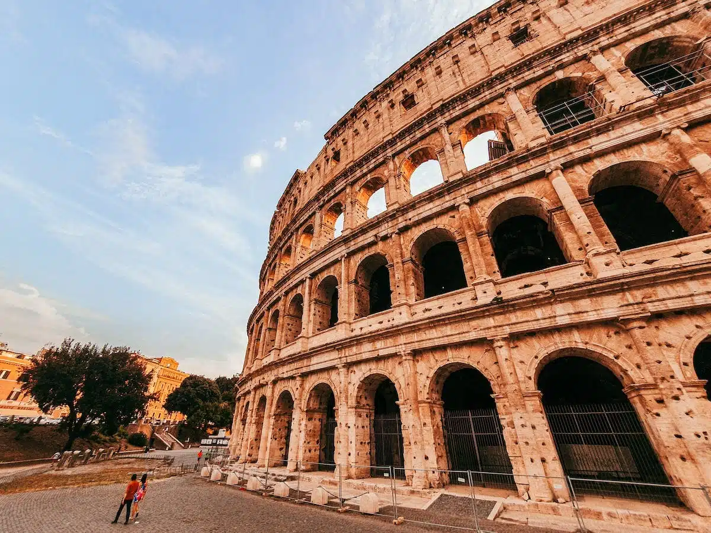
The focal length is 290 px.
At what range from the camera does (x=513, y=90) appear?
38.2ft

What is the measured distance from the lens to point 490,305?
8.12m

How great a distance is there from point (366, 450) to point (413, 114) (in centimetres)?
1518

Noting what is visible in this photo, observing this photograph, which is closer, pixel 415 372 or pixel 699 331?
pixel 699 331

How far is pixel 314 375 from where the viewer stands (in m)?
12.1

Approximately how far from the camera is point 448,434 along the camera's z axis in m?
9.09

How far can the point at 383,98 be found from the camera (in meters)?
17.2

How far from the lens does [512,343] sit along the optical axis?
7.77 meters

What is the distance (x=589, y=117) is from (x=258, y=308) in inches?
832

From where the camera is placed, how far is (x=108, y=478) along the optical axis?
13484 millimetres

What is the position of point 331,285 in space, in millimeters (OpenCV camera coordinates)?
(-1223, 951, 14688)

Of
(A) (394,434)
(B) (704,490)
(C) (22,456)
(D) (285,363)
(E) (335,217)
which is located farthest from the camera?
(C) (22,456)

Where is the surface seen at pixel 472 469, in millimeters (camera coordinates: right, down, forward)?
(3691, 6401, 9094)

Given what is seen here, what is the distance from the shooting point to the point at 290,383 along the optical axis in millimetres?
13023

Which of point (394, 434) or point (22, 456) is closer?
point (394, 434)

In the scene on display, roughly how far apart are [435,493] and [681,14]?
16.9 metres

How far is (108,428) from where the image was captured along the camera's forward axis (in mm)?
27125

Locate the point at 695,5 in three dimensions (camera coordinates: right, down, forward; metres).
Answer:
(11.20, -8.62, 9.50)

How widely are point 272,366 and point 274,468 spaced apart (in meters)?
4.25

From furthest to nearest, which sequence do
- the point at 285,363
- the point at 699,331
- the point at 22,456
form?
1. the point at 22,456
2. the point at 285,363
3. the point at 699,331

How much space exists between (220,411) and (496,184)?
44.9 meters

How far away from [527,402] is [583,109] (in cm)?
1166

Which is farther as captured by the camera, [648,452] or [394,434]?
[394,434]
